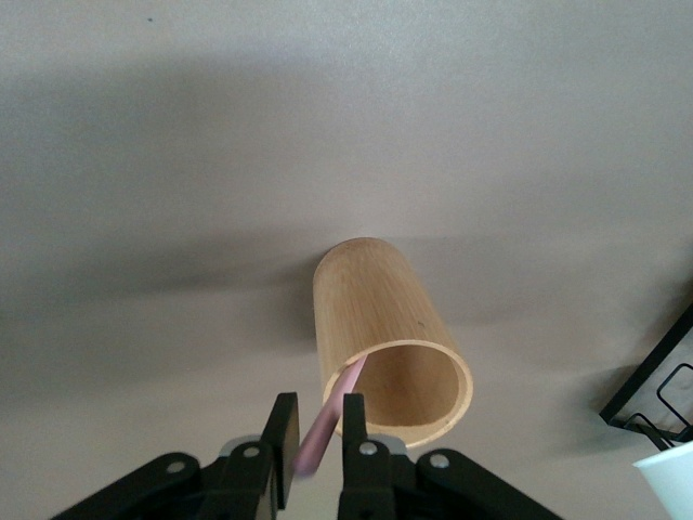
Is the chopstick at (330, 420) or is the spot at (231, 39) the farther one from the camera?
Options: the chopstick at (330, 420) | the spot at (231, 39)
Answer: the spot at (231, 39)
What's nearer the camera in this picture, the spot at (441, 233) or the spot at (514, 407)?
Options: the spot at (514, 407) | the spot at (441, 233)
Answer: the spot at (441, 233)
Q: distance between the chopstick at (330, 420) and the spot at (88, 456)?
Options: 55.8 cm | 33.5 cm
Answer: 33.5 cm
